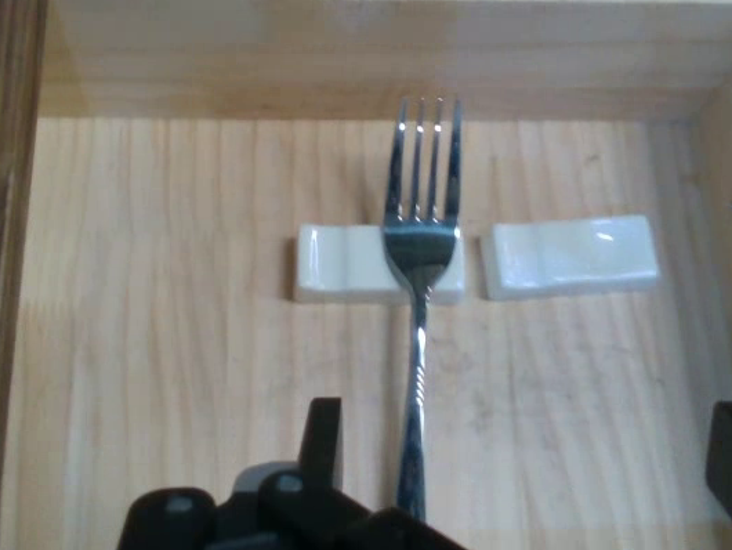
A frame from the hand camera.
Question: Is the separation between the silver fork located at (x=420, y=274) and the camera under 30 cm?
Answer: No.

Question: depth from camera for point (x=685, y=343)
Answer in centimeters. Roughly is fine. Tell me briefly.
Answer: About 37 cm.

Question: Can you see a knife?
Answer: No.

